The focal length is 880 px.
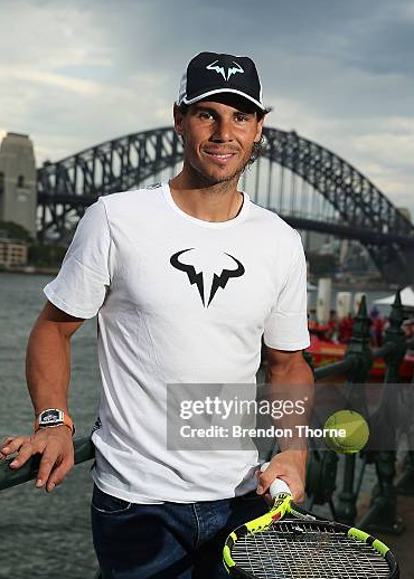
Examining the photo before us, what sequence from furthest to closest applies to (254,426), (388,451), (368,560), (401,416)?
(401,416), (388,451), (254,426), (368,560)

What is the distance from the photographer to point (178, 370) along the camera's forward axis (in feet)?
6.01

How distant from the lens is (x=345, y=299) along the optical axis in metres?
40.1

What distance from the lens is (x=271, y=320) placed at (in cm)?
205

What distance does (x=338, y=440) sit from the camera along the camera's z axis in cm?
287

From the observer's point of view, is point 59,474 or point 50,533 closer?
point 59,474

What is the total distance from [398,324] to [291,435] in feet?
9.61

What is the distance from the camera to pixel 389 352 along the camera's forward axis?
4676mm

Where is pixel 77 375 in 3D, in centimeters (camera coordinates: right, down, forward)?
(-382, 253, 2590)

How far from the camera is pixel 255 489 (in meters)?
1.95

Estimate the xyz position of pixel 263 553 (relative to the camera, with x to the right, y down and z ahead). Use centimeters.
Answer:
(11, 51, 167)

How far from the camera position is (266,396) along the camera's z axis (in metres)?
2.37

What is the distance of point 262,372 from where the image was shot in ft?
73.9

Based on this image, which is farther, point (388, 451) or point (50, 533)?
point (50, 533)

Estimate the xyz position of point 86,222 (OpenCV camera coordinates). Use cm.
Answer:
(-26, -14, 187)

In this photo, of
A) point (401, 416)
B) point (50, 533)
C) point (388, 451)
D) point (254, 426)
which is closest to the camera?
point (254, 426)

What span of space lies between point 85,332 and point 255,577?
44705mm

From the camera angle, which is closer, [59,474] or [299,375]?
[59,474]

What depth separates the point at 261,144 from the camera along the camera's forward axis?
2.11 m

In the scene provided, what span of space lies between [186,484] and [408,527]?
2983 millimetres

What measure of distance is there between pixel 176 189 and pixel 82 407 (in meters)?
18.4

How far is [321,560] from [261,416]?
1.76m

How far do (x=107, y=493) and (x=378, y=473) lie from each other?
288cm
